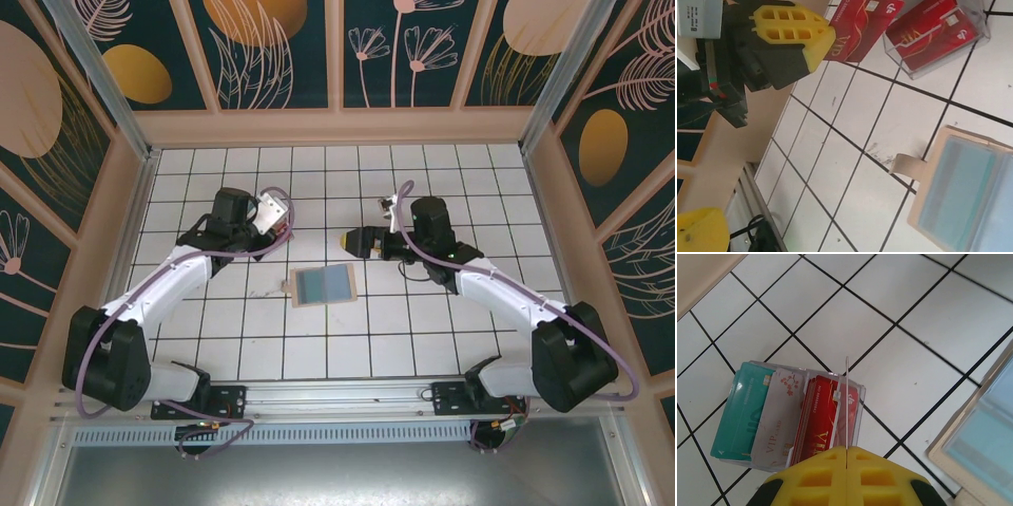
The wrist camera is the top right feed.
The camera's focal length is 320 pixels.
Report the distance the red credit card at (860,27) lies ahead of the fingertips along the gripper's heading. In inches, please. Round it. 8in.
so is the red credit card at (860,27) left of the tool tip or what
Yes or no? Yes.
